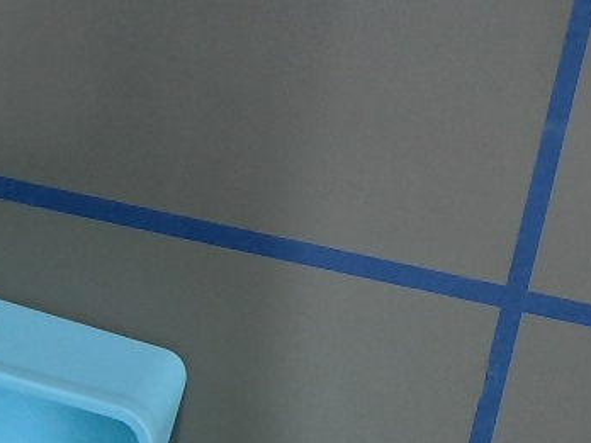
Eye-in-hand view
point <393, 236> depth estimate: 35.3 centimeters
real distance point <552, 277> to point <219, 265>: 15.1 centimeters
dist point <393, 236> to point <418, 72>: 7.5 centimeters
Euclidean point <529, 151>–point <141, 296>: 18.7 centimeters
